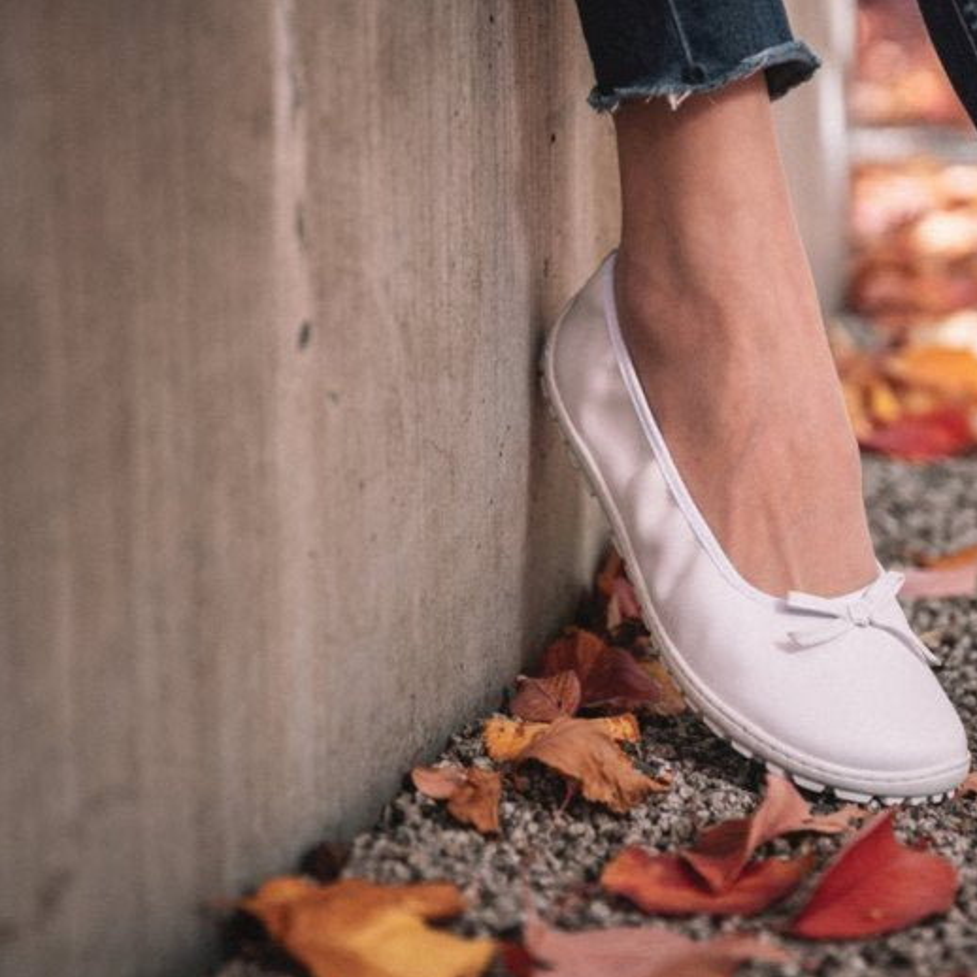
- Please tell me the depth of the shoe bow seen at (855, 615) as seen from the camera.
- Roughly 105.5 centimeters
- Please tell me the depth of the spot at pixel (155, 842) as seen from the camera.
- Roughly 88.3 centimeters
- Please tell me the depth of the shoe sole seen at (670, 647) as seen from the camera.
- Roughly 106.8 centimeters
